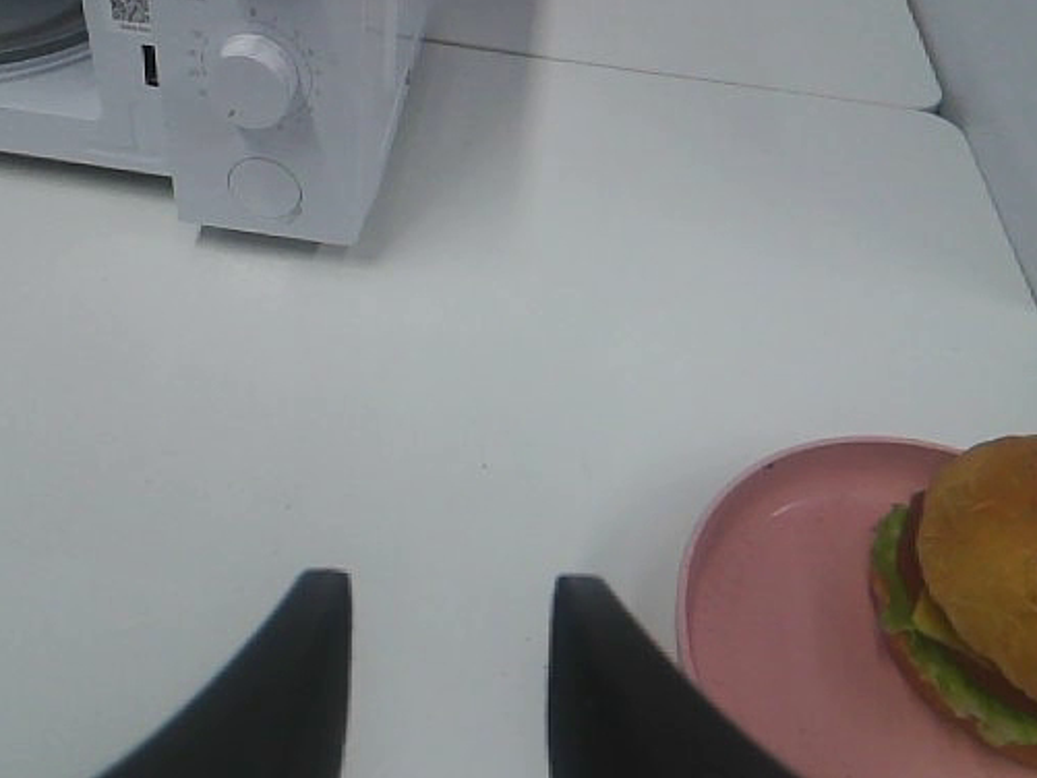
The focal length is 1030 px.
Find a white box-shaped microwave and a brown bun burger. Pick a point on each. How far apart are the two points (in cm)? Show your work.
White box-shaped microwave: at (226, 56), depth ~ 43.2 cm
Brown bun burger: at (994, 578), depth ~ 32.8 cm
Difference in the image plane ~ 32.9 cm
Depth difference = 43.2 - 32.8 = 10.4 cm
Straight-line distance = sqrt(difference in the image plane**2 + depth difference**2) = sqrt(32.9**2 + 10.4**2) = 34.5 cm
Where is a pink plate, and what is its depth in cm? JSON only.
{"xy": [783, 650], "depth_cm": 38.4}
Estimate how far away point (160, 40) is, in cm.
44.2
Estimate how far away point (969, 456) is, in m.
0.364
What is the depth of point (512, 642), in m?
0.385
